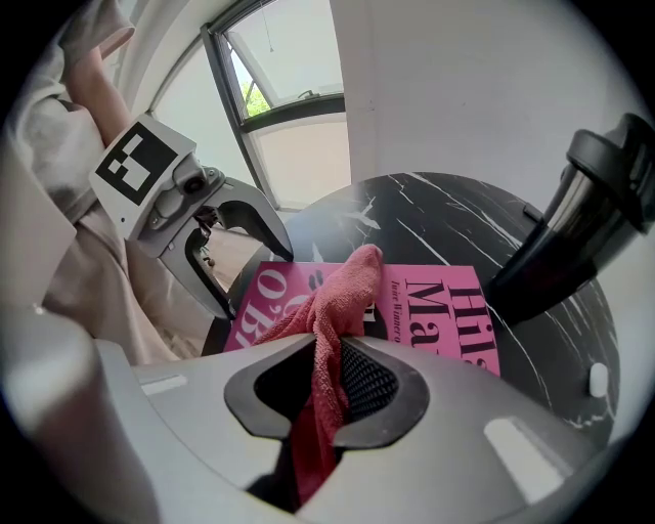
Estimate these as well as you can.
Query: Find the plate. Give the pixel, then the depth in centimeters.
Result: No plate in view.
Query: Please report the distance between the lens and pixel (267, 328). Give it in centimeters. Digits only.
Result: 12.9
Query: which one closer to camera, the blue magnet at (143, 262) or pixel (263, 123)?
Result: Can't see any blue magnet.
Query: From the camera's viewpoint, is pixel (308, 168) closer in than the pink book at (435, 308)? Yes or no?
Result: No.
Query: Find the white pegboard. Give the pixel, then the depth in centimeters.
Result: Can't see any white pegboard.
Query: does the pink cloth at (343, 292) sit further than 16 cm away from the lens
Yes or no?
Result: No.
